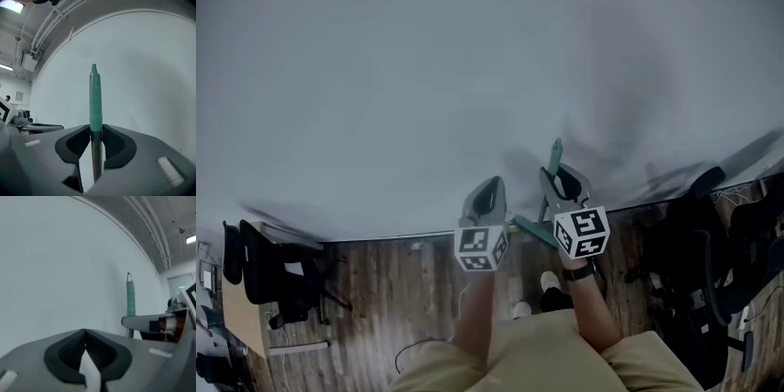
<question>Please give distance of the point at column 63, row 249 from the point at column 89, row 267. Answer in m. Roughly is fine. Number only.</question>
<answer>0.14</answer>
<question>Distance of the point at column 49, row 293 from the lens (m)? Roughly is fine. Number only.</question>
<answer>0.19</answer>
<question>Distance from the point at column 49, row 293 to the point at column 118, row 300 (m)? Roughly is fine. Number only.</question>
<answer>0.34</answer>
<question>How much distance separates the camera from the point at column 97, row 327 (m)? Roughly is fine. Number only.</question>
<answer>0.29</answer>
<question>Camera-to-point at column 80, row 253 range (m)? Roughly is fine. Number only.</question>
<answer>0.28</answer>
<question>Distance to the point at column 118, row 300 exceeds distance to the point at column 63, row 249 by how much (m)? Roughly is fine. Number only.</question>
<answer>0.17</answer>
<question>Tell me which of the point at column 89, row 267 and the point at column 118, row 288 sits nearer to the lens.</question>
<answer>point at column 89, row 267</answer>
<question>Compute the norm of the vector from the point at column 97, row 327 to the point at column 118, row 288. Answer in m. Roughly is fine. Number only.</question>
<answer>0.24</answer>
